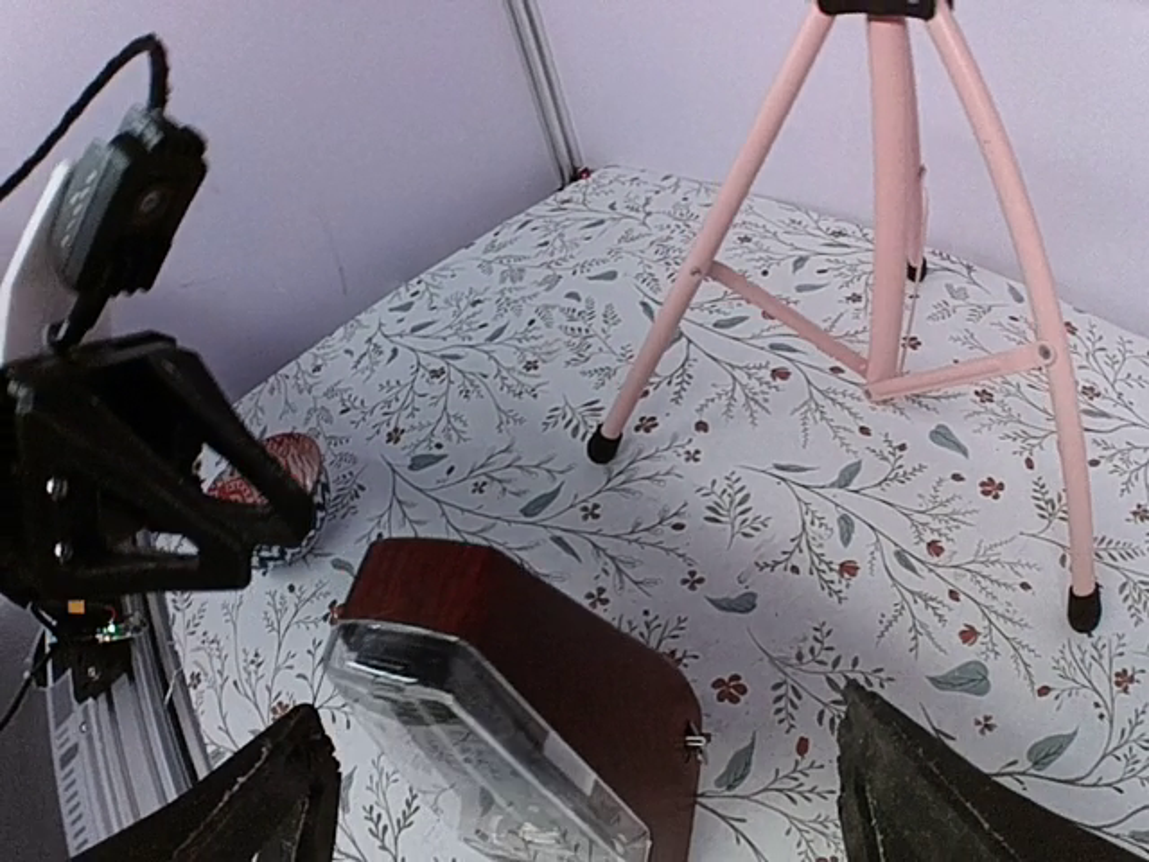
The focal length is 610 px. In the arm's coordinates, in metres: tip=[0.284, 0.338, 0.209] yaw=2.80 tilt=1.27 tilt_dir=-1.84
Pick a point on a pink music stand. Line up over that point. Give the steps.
Pink music stand: pixel (900, 175)
Where the gripper would land: (698, 855)
Error right in the image ~ 0.153 m
Error up in the image ~ 0.221 m
Image right, in the arm's axes = (cos(yaw), sin(yaw)) = (cos(2.80), sin(2.80)) = (-0.942, 0.335)
Image up, in the arm's axes = (-sin(yaw), cos(yaw)) = (-0.335, -0.942)
Move = error right * image right + error up * image up = 0.153 * (-0.942, 0.335) + 0.221 * (-0.335, -0.942) = (-0.218, -0.157) m
Goal = tip + move = (0.284, 0.338) + (-0.218, -0.157) = (0.066, 0.181) m
Length of the move = sqrt((-0.218)**2 + (-0.157)**2) = 0.269 m
Lined up before the move (within 0.02 m)? 0.269 >= 0.02, so no
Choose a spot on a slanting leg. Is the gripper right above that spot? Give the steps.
Slanting leg: pixel (988, 124)
Where the gripper would land: (698, 855)
Error right in the image ~ 0.171 m
Error up in the image ~ 0.175 m
Image right, in the arm's axes = (cos(yaw), sin(yaw)) = (cos(2.80), sin(2.80)) = (-0.942, 0.335)
Image up, in the arm's axes = (-sin(yaw), cos(yaw)) = (-0.335, -0.942)
Move = error right * image right + error up * image up = 0.171 * (-0.942, 0.335) + 0.175 * (-0.335, -0.942) = (-0.220, -0.108) m
Goal = tip + move = (0.284, 0.338) + (-0.220, -0.108) = (0.064, 0.230) m
Length of the move = sqrt((-0.220)**2 + (-0.108)**2) = 0.245 m
Lined up (within 0.02 m)? 0.245 >= 0.02, so no
